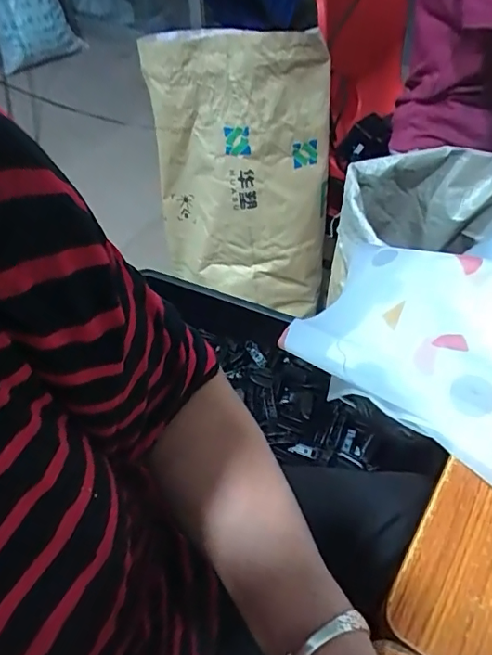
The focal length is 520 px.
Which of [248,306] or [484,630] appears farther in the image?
[248,306]

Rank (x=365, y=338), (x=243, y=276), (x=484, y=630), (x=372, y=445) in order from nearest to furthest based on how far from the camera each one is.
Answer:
(x=484, y=630) < (x=365, y=338) < (x=372, y=445) < (x=243, y=276)

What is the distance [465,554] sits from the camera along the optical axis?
336 millimetres

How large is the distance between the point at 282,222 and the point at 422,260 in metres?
0.388

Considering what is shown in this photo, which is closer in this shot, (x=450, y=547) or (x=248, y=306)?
(x=450, y=547)

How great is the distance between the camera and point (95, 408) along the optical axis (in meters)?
0.266

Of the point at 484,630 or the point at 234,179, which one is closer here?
the point at 484,630

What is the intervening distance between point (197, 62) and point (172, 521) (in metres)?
0.670

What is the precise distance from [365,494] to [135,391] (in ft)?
1.021

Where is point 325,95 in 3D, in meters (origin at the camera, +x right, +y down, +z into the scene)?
(0.120, -0.350, 0.778)

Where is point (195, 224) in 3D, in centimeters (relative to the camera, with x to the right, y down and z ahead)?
(-9.1, -18.5, 92.5)

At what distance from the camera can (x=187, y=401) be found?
33.7 centimetres

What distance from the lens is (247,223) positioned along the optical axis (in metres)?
0.863

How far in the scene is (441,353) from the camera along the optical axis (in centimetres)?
40.7

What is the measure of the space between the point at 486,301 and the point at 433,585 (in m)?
0.243

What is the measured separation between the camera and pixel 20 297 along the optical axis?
0.705ft

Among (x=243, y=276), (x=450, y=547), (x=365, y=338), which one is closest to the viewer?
(x=450, y=547)

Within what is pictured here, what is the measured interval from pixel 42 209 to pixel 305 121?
0.645 metres

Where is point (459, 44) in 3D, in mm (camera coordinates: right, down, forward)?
(299, -398, 725)

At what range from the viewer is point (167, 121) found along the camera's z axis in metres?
0.832

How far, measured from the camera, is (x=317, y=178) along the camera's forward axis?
850 mm

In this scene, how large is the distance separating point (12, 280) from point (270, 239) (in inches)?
27.51

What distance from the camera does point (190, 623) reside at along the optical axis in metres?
0.389
